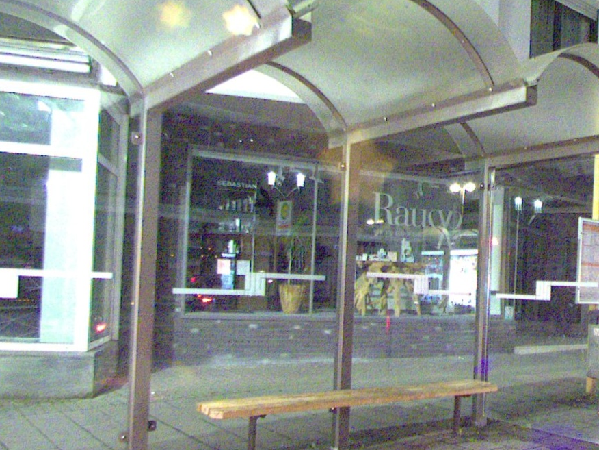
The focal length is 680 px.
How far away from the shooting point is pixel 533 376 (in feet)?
26.7

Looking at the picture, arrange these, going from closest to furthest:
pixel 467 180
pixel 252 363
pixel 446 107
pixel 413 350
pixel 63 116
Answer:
1. pixel 446 107
2. pixel 63 116
3. pixel 252 363
4. pixel 413 350
5. pixel 467 180

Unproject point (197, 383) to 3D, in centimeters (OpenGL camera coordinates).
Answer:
(-111, -171, -777)

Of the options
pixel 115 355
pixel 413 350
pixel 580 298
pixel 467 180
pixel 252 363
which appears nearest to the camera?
pixel 580 298

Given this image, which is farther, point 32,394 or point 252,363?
point 252,363

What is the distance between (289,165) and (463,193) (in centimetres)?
427

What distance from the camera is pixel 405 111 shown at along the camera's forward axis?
4.59m

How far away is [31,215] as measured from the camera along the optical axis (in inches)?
160

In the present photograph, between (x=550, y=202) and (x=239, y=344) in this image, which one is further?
(x=550, y=202)

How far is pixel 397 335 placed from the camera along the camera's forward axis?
9.82 metres

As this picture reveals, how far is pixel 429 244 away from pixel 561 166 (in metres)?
4.33

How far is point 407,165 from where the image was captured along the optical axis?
9.97m

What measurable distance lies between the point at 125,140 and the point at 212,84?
506 cm

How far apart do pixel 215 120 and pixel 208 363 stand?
3069 mm

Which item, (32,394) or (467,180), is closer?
(32,394)

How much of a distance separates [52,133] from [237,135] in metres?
2.56

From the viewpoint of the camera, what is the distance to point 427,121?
437 cm

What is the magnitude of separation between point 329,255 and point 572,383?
1056 cm

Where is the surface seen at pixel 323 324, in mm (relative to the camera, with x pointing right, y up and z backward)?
(344, -1343, -9536)

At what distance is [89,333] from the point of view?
824 cm

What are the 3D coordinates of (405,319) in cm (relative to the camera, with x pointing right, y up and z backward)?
(158, -133, -986)

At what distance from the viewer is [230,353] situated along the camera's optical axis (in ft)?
30.3

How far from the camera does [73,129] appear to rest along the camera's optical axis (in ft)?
24.9
